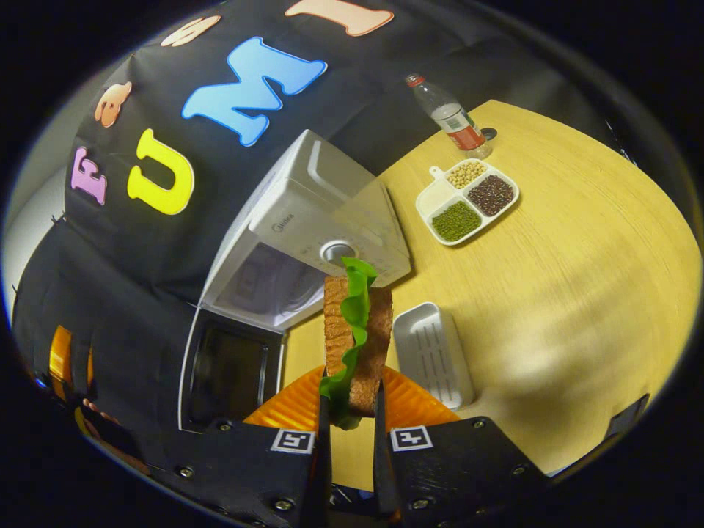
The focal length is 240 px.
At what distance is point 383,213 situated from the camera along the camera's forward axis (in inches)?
15.40

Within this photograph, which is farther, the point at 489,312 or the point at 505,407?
the point at 489,312

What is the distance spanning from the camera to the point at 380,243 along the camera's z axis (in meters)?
0.313

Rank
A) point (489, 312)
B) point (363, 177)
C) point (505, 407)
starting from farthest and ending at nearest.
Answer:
point (363, 177) → point (489, 312) → point (505, 407)

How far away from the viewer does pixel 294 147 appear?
361 millimetres

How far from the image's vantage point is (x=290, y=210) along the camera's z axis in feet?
0.822

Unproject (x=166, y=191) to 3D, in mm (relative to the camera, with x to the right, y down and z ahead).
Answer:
(-605, -273, 559)

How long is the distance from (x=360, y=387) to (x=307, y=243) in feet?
0.721

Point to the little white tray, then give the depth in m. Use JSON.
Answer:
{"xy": [433, 355], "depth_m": 0.254}

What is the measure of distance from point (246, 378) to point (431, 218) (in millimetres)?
570

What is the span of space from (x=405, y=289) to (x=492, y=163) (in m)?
0.299

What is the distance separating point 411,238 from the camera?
1.337 feet

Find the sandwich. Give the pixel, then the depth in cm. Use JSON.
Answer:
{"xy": [356, 334], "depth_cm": 10.6}

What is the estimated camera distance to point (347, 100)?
17.69 inches

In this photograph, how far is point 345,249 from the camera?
0.299 m

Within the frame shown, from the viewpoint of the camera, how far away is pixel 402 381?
11.0 cm

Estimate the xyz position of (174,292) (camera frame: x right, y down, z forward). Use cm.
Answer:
(-75.9, 13.7, 79.7)

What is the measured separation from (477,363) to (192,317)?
41.33 inches

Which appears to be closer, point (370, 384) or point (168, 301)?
point (370, 384)

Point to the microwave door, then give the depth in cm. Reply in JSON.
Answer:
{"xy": [229, 374], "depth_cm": 45.7}

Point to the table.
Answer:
(575,293)
